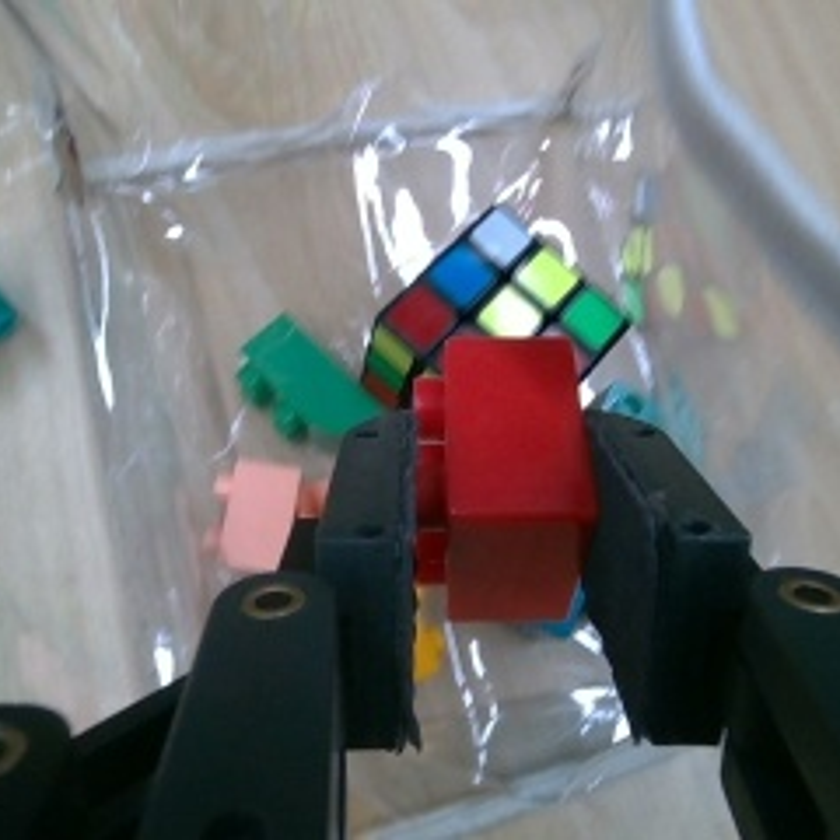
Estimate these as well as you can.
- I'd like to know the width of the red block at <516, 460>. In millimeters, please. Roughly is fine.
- 17 millimeters
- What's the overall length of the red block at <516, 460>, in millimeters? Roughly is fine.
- 42 millimeters
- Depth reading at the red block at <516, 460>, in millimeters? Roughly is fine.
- 97 millimeters
